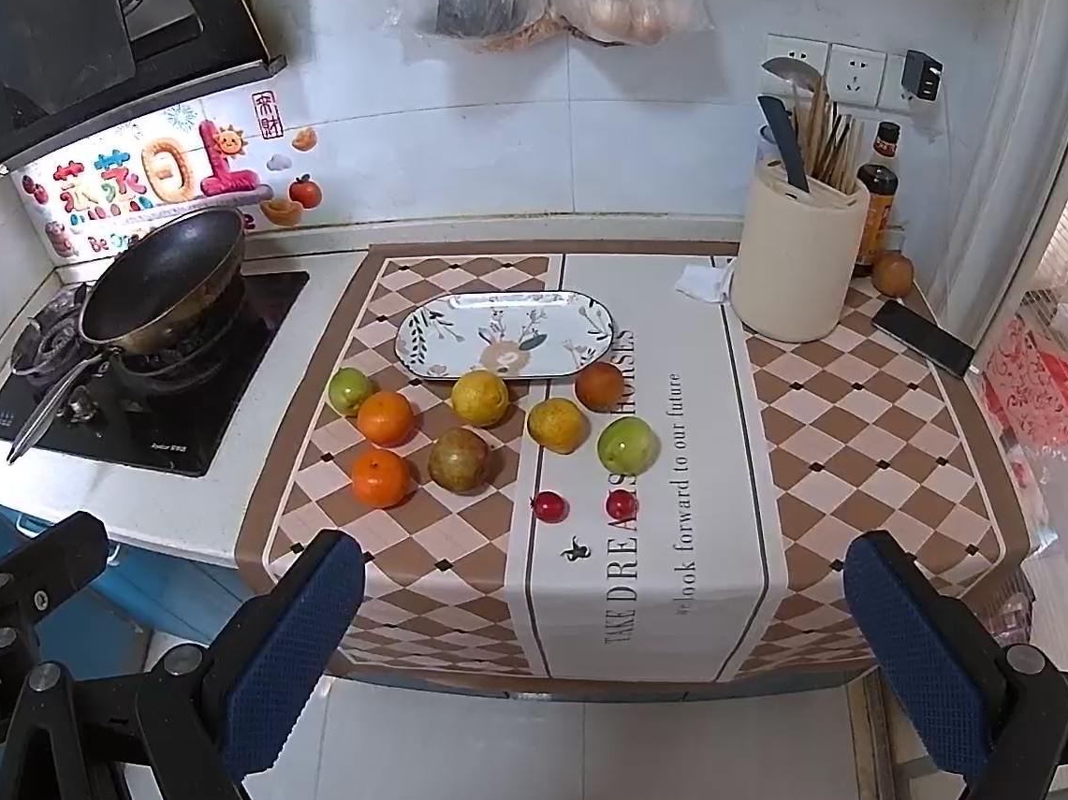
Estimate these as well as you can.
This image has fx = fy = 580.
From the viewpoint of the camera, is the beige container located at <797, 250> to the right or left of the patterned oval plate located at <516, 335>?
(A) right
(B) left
A
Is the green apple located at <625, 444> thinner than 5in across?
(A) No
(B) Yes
B
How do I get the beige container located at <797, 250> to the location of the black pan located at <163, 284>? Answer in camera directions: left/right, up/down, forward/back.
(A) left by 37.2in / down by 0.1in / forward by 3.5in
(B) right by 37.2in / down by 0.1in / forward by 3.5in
A
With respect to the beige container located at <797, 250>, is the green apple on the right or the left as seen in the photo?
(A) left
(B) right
A
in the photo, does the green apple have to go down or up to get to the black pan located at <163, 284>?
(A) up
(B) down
A
